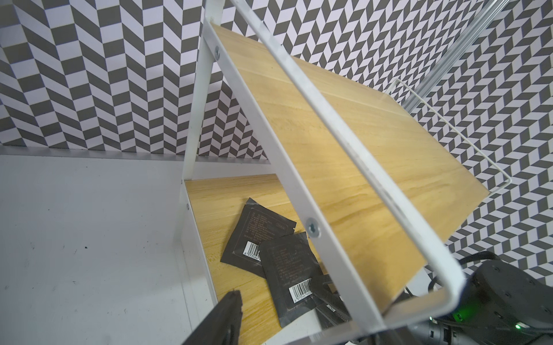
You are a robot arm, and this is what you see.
Operator: camera to the spot at pixel (341, 125) distance pls
In centimeters, please.
Robot: 7.6 cm
Operator: Could you estimate how much farther the spot at pixel (179, 324) is from the camera than the spot at pixel (424, 143) in centimeters?
Robot: 4.5 cm
Operator: Which is nearer in depth, the spot at pixel (102, 78) or the spot at pixel (395, 83)?
Robot: The spot at pixel (102, 78)
Operator: Judging by depth only, is the spot at pixel (435, 91) nearer to the viewer than the spot at pixel (407, 203)?
Robot: No
